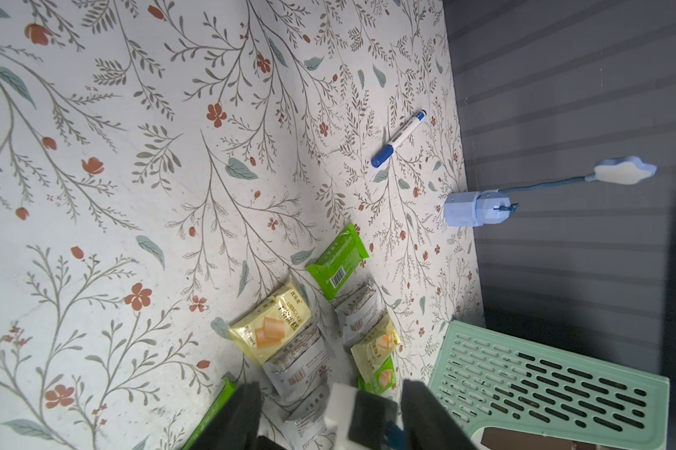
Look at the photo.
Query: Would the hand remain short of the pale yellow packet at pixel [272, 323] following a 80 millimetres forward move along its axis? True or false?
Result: True.
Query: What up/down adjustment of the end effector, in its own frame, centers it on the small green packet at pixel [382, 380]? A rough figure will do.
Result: For the arm to point straight at the small green packet at pixel [382, 380], its up/down shift in the gripper frame is 262 millimetres down.
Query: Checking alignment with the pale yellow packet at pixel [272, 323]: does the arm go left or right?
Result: To reach the pale yellow packet at pixel [272, 323], the hand has to go left.
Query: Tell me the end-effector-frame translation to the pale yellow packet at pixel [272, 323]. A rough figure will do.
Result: The TCP reaches the pale yellow packet at pixel [272, 323] after a tool-frame translation of 56 millimetres to the left, 108 millimetres down and 151 millimetres forward.
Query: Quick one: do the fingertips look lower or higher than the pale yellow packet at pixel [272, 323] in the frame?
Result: In the frame, the fingertips appear lower than the pale yellow packet at pixel [272, 323].
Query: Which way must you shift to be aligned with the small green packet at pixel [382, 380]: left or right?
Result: With respect to the fingers, the small green packet at pixel [382, 380] is located on the right.
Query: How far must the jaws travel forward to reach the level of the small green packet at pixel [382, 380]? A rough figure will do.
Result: Depth-wise, along the approach, the small green packet at pixel [382, 380] lies in front of the fingers by 207 millimetres.
